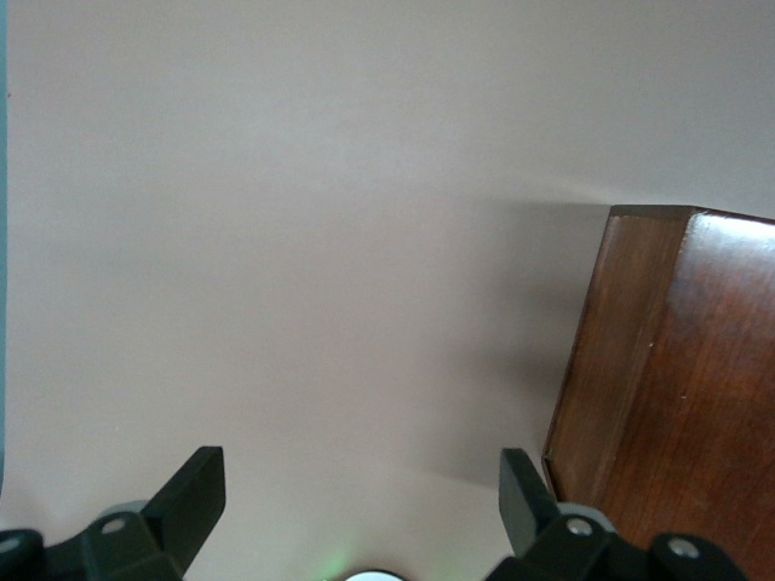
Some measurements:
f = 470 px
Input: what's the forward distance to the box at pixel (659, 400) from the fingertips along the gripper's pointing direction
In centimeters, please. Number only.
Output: 22.2
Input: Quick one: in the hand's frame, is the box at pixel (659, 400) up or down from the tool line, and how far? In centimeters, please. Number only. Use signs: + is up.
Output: -4.4
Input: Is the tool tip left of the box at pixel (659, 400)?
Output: Yes
